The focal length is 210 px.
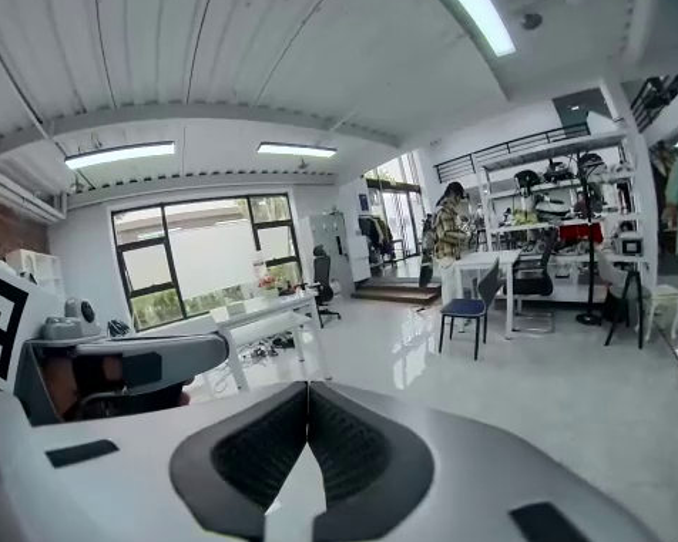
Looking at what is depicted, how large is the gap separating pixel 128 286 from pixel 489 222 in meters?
5.652

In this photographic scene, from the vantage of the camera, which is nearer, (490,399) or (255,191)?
(490,399)

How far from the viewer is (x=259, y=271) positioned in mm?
3681

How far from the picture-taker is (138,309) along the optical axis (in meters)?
2.793

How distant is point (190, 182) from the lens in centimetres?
307.6

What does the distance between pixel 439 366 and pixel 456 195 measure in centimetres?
179.6

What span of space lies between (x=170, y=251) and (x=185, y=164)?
5.149 feet

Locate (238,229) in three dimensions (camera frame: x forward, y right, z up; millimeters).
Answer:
(4010, -2010, 855)

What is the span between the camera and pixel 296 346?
7.142ft

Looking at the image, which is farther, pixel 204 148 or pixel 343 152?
pixel 343 152

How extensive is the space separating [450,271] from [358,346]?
1352 mm

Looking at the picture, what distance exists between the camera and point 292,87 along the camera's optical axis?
1865 mm

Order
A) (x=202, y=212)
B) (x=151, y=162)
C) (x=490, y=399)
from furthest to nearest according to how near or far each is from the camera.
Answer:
(x=202, y=212) > (x=151, y=162) > (x=490, y=399)

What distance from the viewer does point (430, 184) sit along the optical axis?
5.180 m

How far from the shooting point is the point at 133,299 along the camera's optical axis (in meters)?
2.737

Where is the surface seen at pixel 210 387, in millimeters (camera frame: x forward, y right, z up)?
(1752, -1273, -1182)

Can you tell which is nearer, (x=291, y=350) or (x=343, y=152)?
(x=291, y=350)

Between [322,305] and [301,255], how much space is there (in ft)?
5.148

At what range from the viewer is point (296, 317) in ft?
5.969

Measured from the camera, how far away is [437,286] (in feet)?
11.840

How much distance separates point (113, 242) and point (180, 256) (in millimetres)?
1222

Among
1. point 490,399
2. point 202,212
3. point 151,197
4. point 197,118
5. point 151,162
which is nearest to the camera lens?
point 490,399

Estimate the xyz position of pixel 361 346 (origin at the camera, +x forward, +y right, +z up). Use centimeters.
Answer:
(234.2, 25.9, -84.6)
